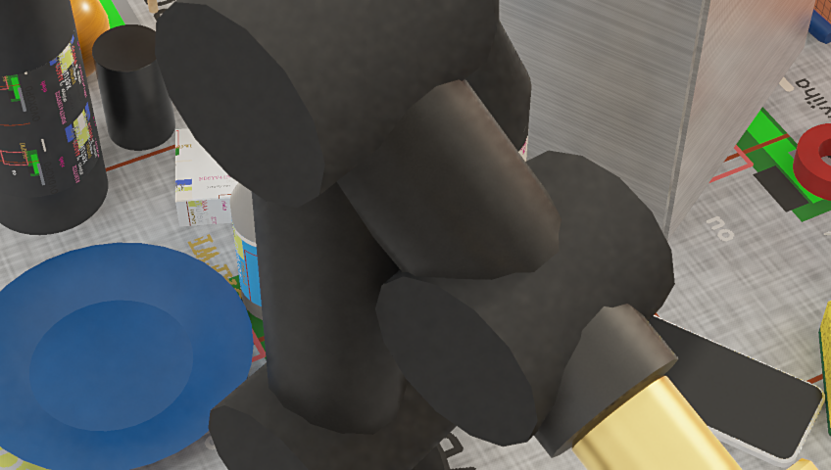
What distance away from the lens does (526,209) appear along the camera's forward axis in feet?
2.405

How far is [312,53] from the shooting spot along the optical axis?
2.086 ft

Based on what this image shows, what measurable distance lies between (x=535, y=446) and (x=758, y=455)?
142 millimetres

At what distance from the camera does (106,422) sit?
1.037m

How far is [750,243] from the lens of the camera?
1.144m

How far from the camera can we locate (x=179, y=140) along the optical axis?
1172 millimetres

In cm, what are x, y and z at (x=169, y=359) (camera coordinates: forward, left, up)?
(107.0, 16.5, -8.3)

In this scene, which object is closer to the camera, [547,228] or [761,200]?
[547,228]

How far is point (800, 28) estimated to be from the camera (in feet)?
4.061

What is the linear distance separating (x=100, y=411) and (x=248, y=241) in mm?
147

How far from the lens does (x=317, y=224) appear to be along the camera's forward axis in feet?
2.410

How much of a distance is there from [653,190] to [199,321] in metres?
0.324

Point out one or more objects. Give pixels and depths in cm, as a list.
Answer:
- phone (742,396): 104.6 cm
- cylinder (132,88): 115.6 cm

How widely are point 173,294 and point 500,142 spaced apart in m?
0.434

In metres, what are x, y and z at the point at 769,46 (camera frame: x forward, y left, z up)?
(1.171, -0.259, 0.138)

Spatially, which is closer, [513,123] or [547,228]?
[547,228]

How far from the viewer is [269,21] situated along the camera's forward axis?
2.083 feet

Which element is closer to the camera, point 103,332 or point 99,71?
point 103,332
